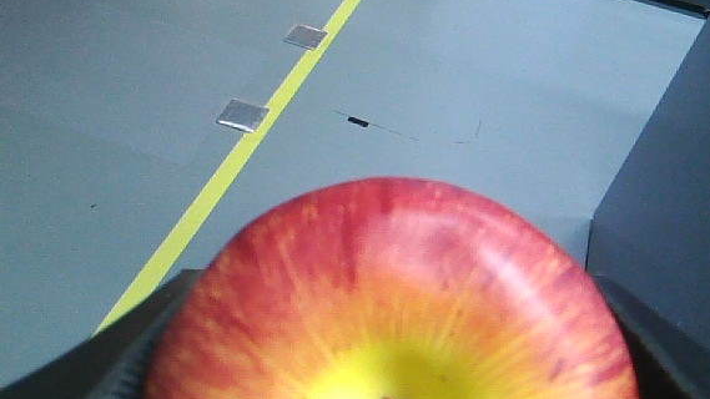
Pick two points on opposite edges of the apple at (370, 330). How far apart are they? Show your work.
True span ~ 6.8 cm
Opposite edges: (166, 330), (619, 330)
Span in pixels = 619 - 166 = 453 px
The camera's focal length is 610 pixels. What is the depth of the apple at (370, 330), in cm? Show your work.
Depth = focal length * true span / span in pixels = 610 * 6.8 / 453 = 9.2 cm
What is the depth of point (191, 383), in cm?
8.5
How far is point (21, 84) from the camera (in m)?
1.810
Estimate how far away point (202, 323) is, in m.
0.089
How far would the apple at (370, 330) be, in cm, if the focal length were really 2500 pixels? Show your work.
Depth = focal length * true span / span in pixels = 2500 * 6.8 / 453 = 37.5 cm
